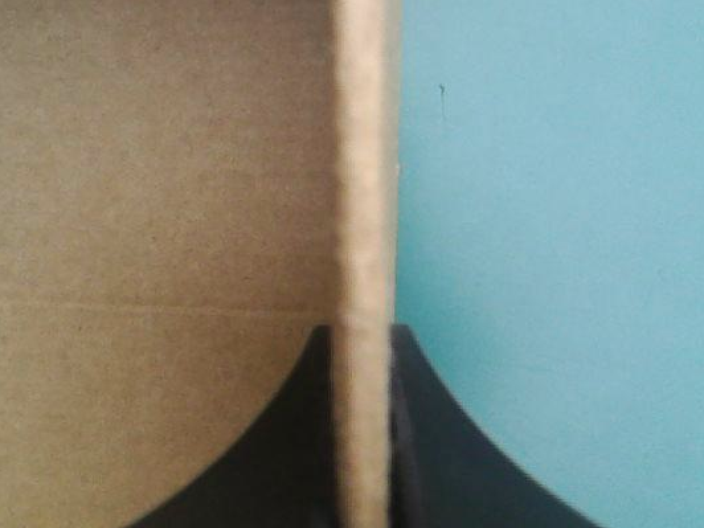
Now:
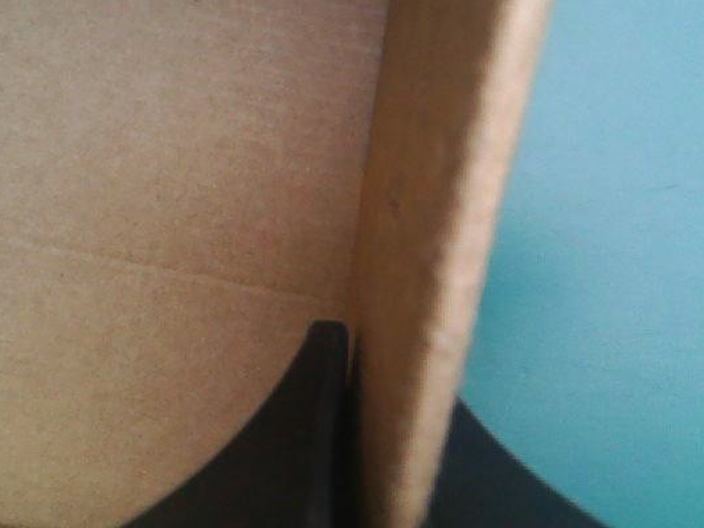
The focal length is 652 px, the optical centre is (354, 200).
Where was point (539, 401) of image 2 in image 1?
hidden
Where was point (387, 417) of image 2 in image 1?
on the gripper
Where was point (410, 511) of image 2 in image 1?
on the gripper
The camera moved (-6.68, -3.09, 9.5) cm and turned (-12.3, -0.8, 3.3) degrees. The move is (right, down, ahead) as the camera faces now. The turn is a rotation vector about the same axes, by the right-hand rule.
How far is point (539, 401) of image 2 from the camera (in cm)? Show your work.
Match in image 1: hidden, so can't triangulate
Depth by eye ≈ 17.0 cm
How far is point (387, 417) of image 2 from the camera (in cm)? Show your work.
Match in image 1: it moves with the camera, so can't triangulate
Depth by eye ≈ 7.6 cm
